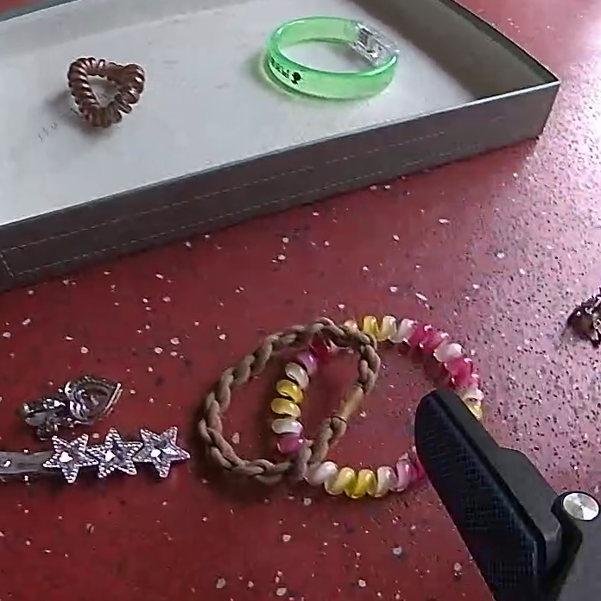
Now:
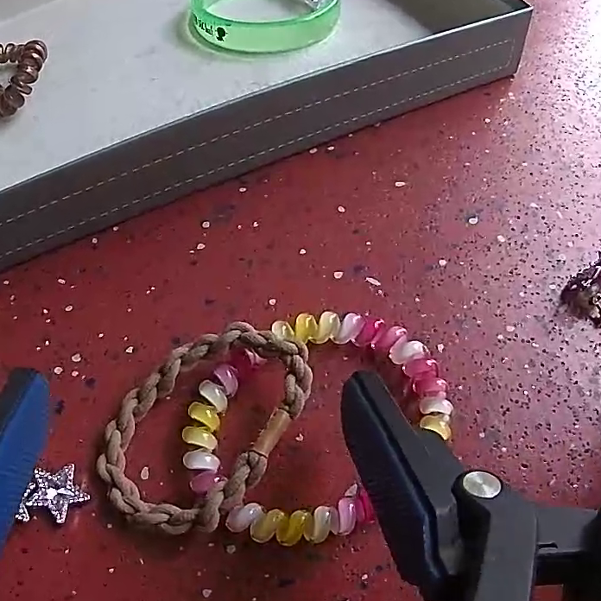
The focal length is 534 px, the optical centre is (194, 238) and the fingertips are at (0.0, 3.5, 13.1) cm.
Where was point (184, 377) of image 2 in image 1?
[273, 359]
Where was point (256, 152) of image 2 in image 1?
[327, 184]
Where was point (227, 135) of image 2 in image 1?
[305, 169]
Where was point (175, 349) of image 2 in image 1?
[266, 337]
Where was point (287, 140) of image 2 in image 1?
[352, 177]
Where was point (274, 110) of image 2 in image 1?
[348, 151]
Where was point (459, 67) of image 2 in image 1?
[496, 128]
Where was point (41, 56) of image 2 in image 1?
[142, 80]
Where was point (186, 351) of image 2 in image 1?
[277, 339]
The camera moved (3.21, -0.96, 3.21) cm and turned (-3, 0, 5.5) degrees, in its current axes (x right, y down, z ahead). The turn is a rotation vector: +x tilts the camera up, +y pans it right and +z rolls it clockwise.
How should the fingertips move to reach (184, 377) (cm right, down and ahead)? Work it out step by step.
Same point in image 1: (273, 359)
Lens distortion: small
With the camera's turn undone = (273, 359) rotated by (3, 0, -5.5) degrees = (282, 322)
Parallax in x = 282 - 184 = 98 px
Pixels from centre = 282 - 194 = 88 px
Depth = (focal length × move right - pixels from centre × move ahead) / parallax = (534 × 3.21 - 88 × 3.21) / 98 = (1714.14 - 282.48) / 98 = 1431.66 / 98 = 14.6 cm
Right of the camera = (x - centre x) × depth / focal length = (184 - 194) × 14.6 / 534 = -0.3 cm
Down from the camera = (y - centre y) × depth / focal length = (377 - 238) × 14.6 / 534 = 3.8 cm
From the fingertips = (right, down, depth) - fingertips = (-0.3, 3.8, 14.6) - (0.0, 3.5, 13.1) = (-0.3, 0.3, 1.5) cm
Would closing now pinch that exact spot? maybe
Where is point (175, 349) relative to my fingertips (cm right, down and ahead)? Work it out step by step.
Same point in image 1: (266, 337)
Lens distortion: small
With the camera's turn undone = (266, 337) rotated by (3, 0, -5.5) degrees = (273, 301)
Parallax in x = 273 - 175 = 98 px
Pixels from centre = 273 - 194 = 79 px
Depth = (focal length × move right - pixels from centre × move ahead) / parallax = (534 × 3.21 - 79 × 3.21) / 98 = (1714.14 - 253.59) / 98 = 1460.55 / 98 = 14.9 cm
Right of the camera = (x - centre x) × depth / focal length = (175 - 194) × 14.9 / 534 = -0.5 cm
Down from the camera = (y - centre y) × depth / focal length = (349 - 238) × 14.9 / 534 = 3.1 cm
From the fingertips = (right, down, depth) - fingertips = (-0.5, 3.1, 14.9) - (0.0, 3.5, 13.1) = (-0.5, -0.4, 1.8) cm
Would closing now pinch that exact spot? no
